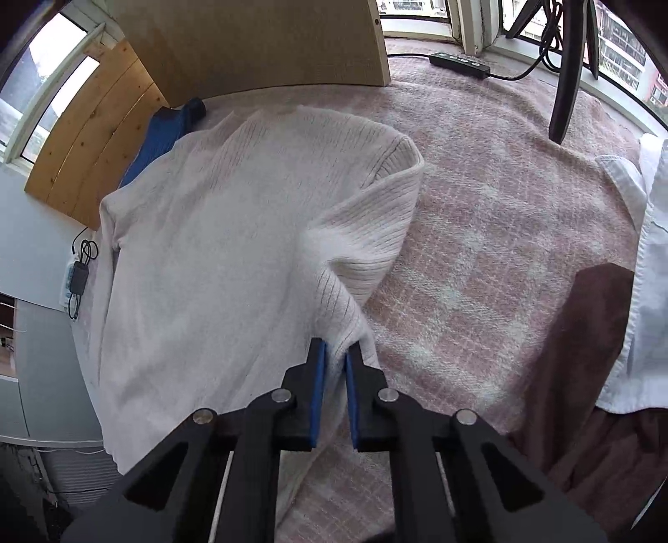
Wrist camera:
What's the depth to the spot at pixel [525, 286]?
4.7 inches.

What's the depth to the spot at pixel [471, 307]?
5.1 inches.

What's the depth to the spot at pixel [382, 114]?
7.4 inches.

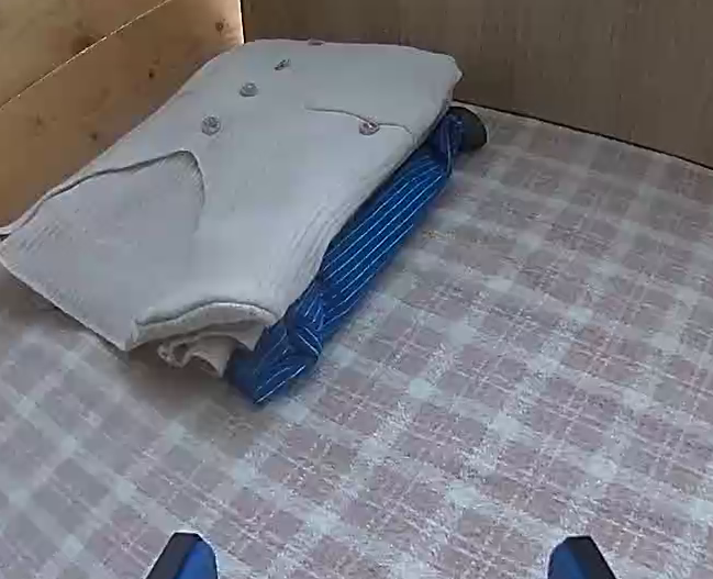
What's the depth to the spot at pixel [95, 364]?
15.4 inches.

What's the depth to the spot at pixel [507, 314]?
14.4 inches.

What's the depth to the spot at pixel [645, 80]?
16.5 inches.

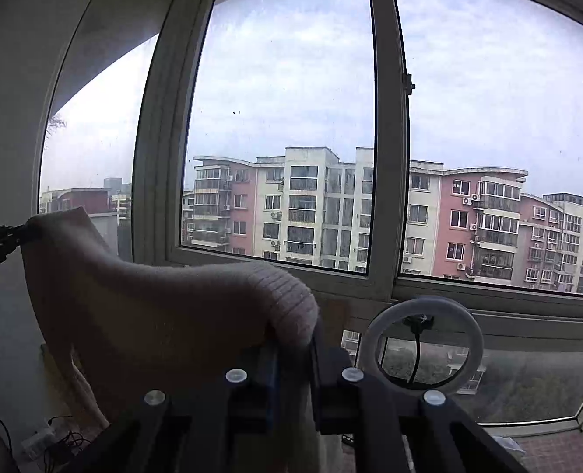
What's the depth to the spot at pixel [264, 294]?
3.9 inches.

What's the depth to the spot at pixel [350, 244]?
23.9 inches.

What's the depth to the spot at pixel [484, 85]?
17.8 inches.

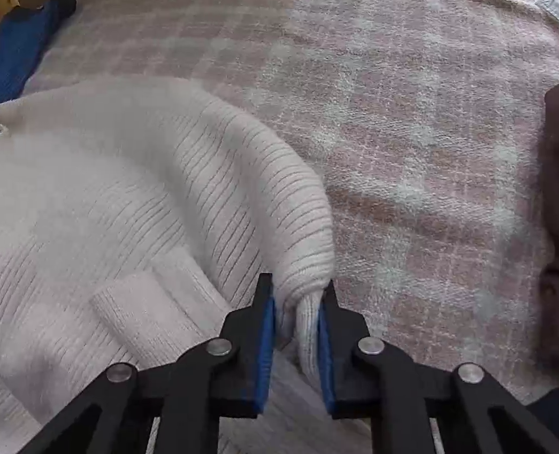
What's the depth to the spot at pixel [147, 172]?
6.7 inches.

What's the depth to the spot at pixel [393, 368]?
2.7 inches.

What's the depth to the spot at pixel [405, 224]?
5.6 inches.

